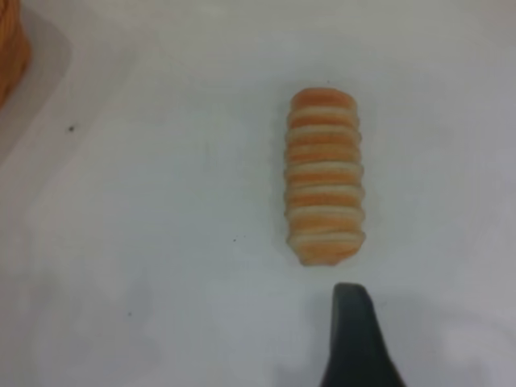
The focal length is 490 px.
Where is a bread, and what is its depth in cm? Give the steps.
Pixel: (325, 215)
Edge pixels: (324, 88), (324, 264)
Span in the image = 264 - 88 = 176 px
True span ≈ 14.1 cm
Distance = focal length × true span / span in the image = 490 × 14.1 / 176 = 39.3 cm
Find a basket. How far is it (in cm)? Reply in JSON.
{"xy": [14, 47], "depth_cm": 40.0}
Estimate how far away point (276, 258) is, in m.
0.404
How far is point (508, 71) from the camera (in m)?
0.431
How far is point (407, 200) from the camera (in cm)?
41.0
